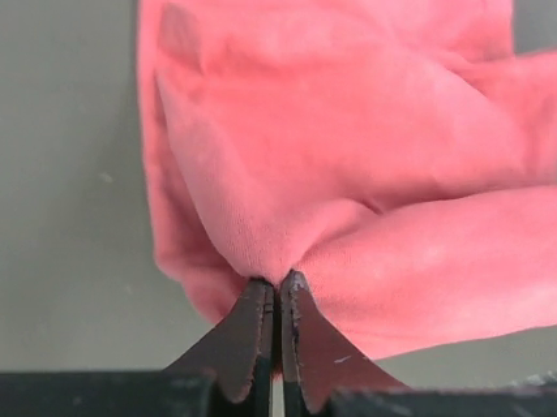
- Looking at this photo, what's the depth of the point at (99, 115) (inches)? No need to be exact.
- 9 in
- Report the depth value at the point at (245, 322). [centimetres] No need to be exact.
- 10 cm
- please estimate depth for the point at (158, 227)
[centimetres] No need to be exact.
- 23 cm
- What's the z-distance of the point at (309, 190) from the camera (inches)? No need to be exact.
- 9 in
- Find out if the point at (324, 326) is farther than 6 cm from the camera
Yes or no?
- Yes
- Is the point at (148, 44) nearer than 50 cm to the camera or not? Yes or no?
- Yes
